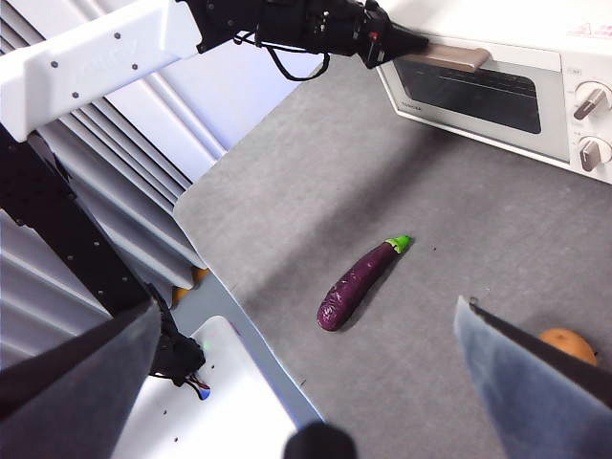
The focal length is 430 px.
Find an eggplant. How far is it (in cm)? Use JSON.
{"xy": [359, 281], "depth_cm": 56.0}
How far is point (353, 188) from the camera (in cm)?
71.1
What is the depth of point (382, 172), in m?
0.701
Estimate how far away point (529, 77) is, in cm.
45.6
